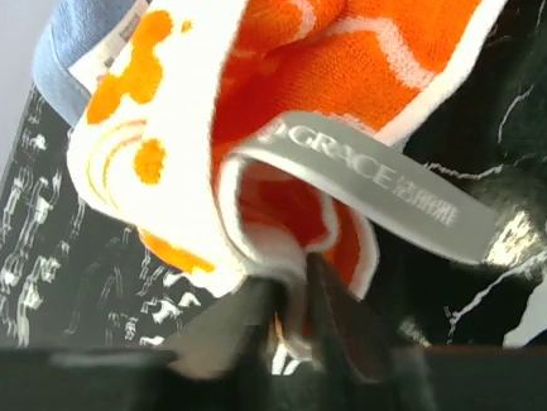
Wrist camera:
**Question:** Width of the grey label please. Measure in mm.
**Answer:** 16 mm

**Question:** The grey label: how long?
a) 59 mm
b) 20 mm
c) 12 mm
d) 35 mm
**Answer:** a)

